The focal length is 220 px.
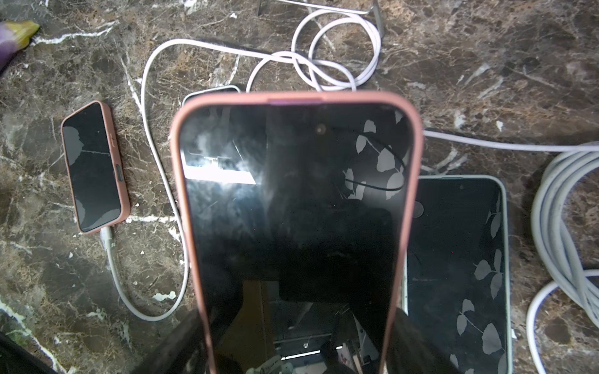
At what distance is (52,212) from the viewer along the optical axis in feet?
0.998

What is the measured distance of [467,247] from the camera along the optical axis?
17.7 cm

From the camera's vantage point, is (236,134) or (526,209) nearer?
(236,134)

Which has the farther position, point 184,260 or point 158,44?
point 158,44

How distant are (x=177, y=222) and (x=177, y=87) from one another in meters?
0.156

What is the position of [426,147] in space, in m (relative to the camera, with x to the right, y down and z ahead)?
(0.112, -0.033, 0.199)

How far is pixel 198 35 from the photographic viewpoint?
0.268m

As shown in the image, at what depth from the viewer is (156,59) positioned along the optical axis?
0.281 m

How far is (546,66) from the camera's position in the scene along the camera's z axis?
18.4cm

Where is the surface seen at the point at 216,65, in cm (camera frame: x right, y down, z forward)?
(-9.9, -13.4, 25.8)

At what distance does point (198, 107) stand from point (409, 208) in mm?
70

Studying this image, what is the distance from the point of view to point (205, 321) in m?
0.078

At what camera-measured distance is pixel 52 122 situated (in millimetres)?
318

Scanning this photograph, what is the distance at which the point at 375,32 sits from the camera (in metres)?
0.213

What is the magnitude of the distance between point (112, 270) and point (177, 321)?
10.8cm

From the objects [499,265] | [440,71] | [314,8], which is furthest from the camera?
[314,8]

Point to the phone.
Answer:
(295, 210)

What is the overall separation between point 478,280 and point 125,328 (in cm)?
37.1
